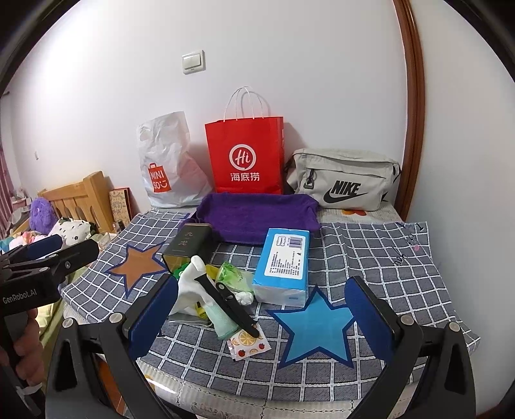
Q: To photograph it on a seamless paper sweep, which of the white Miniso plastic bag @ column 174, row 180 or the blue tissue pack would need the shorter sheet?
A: the blue tissue pack
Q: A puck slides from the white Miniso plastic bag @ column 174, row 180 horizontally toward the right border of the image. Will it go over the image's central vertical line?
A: yes
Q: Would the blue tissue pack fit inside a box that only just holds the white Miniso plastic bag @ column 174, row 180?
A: yes
